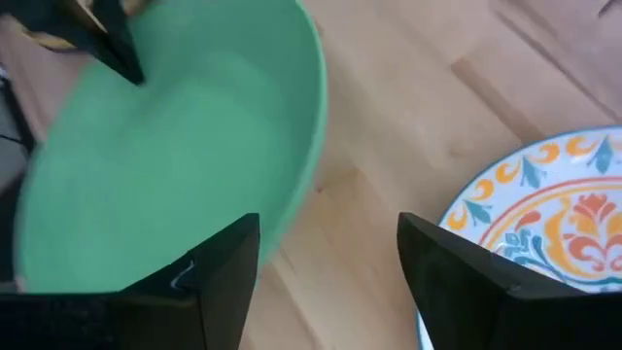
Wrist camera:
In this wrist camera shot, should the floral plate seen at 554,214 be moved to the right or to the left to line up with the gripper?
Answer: left
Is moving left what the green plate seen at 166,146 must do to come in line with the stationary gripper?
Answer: no
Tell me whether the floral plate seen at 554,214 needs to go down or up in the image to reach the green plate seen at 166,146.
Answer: up
